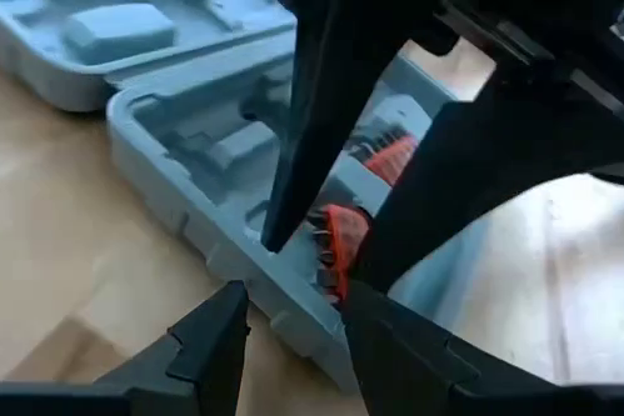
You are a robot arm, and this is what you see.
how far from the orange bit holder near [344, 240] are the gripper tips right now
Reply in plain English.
My estimate: 49 mm.
